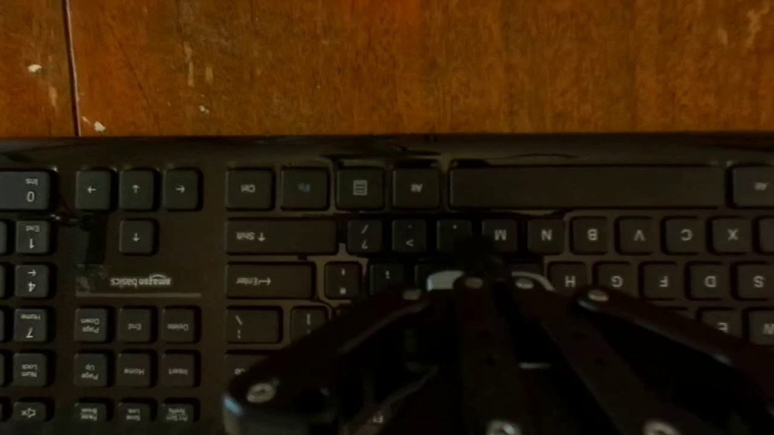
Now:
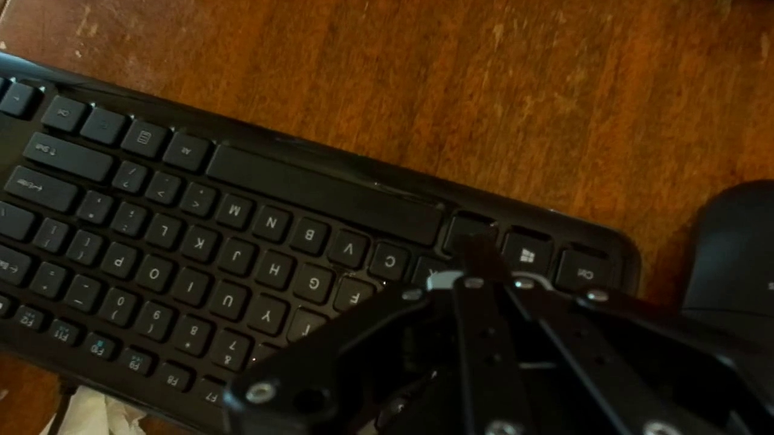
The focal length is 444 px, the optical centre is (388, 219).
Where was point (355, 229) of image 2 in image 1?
[634, 213]
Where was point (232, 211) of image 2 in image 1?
[498, 237]
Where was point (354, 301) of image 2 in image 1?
[662, 285]
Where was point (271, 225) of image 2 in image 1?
[547, 237]
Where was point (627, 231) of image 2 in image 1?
out of view
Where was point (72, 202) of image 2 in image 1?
[312, 283]
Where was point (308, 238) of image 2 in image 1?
[593, 238]
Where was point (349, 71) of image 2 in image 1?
[543, 38]
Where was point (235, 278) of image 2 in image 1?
hidden
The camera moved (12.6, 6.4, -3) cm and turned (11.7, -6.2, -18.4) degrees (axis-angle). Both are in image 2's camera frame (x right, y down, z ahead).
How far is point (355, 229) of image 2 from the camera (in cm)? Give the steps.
Match in image 1: (634, 213)
Lens distortion: small
Without the rotation = (634, 213) rotated by (-11.7, 6.2, 18.4) degrees = (684, 402)
Shift in x = 684 - 355 = 329 px
Pixels from centre = 684 - 388 = 296 px
Depth = (focal length * move right - pixels from centre * move ahead) / shift = (444 * 12.6 - 296 * (-3)) / 329 = (5594.4 - (-888)) / 329 = 6482.4 / 329 = 19.7 cm
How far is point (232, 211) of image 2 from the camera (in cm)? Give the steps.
Match in image 1: (498, 237)
Lens distortion: small
Without the rotation = (498, 237) rotated by (-11.7, 6.2, 18.4) degrees = (528, 375)
Shift in x = 528 - 232 = 296 px
Pixels from centre = 528 - 388 = 140 px
Depth = (focal length * move right - pixels from centre * move ahead) / shift = (444 * 12.6 - 140 * (-3)) / 296 = (5594.4 - (-420)) / 296 = 6014.4 / 296 = 20.3 cm
